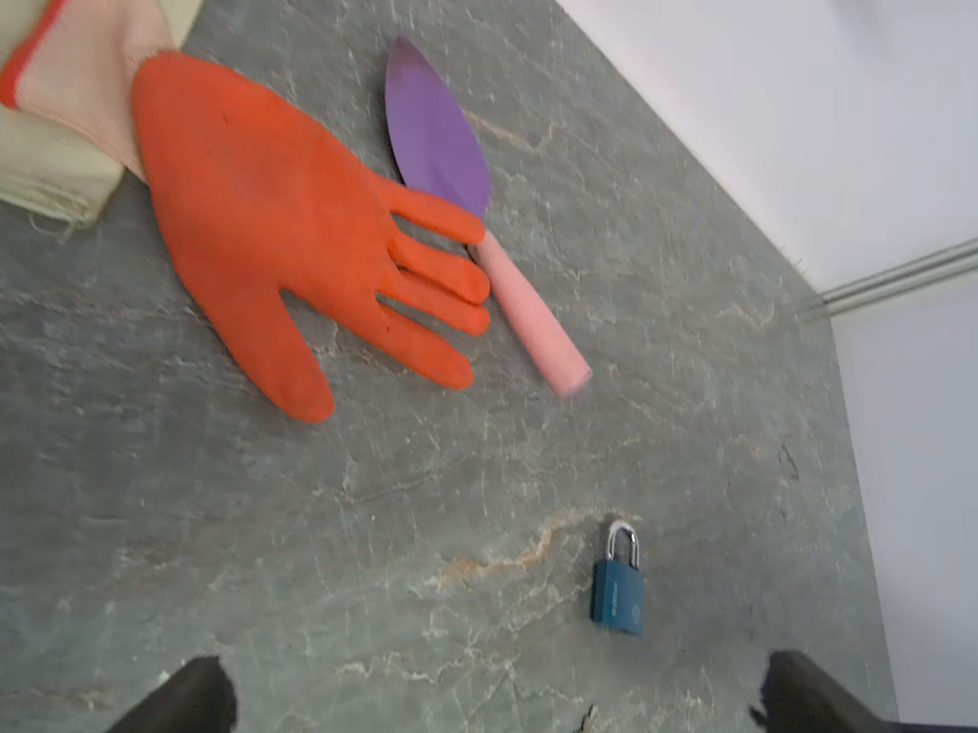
**Is the gripper on the left-hand side of the pink handle? Reply YES or NO.**
YES.

**i want the pink handle located at column 563, row 367 where the small blue padlock located at column 616, row 578 is. how far left/right, up/down and forward/back in camera terms?**
Right 3.5 cm, down 11.8 cm, forward 1.9 cm.

